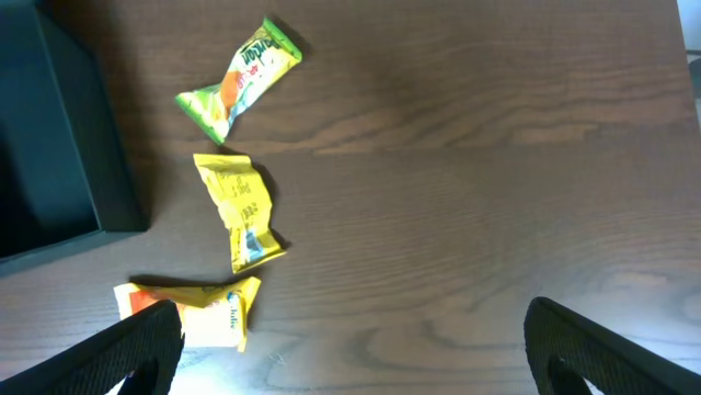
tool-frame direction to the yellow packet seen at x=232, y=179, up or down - down
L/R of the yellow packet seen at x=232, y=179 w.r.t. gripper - left
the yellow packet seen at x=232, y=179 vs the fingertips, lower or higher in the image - higher
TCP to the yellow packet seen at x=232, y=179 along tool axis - 0.224 m
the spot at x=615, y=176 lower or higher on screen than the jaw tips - higher
